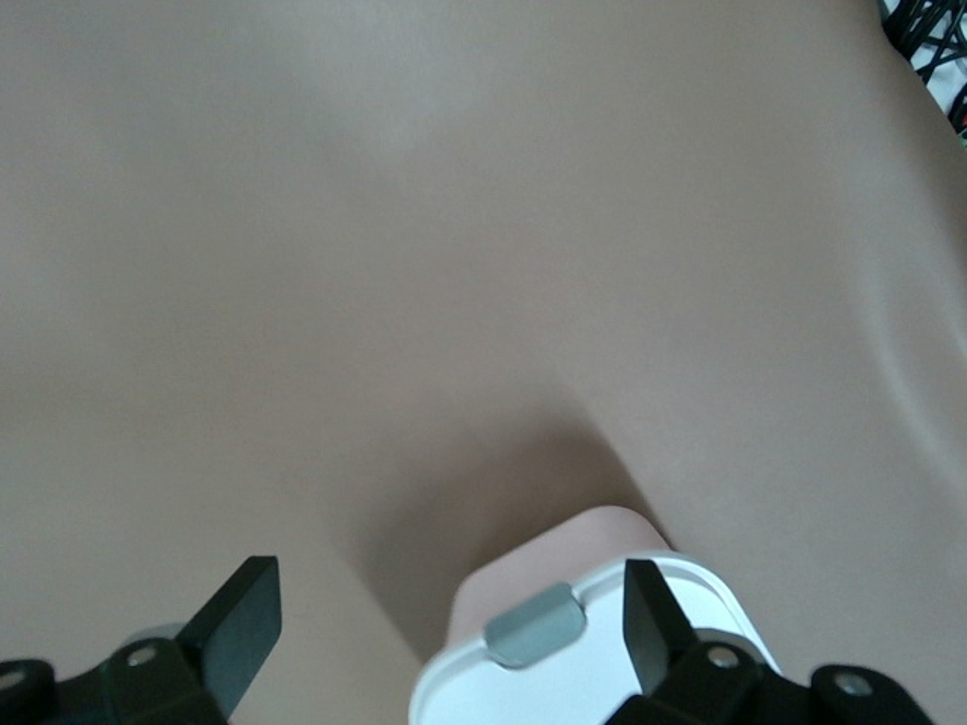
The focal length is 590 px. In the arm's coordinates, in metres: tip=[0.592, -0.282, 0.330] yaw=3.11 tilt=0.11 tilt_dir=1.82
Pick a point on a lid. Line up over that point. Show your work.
Lid: pixel (549, 663)
Where the gripper would land: (463, 367)
Error right in the image: about 0.051 m
Error up in the image: about -0.168 m
Image right, in the arm's axes = (cos(yaw), sin(yaw)) = (cos(3.11), sin(3.11)) = (-1.000, 0.032)
Image up, in the arm's axes = (-sin(yaw), cos(yaw)) = (-0.032, -1.000)
Move = error right * image right + error up * image up = 0.051 * (-1.000, 0.032) + (-0.168) * (-0.032, -1.000) = (-0.046, 0.170) m
New position = tip + move = (0.592, -0.282) + (-0.046, 0.170) = (0.546, -0.112) m
Length of the move = sqrt((-0.046)^2 + 0.170^2) = 0.176 m
Lined up to begin with (within 0.02 m)? 0.176 >= 0.02, so no
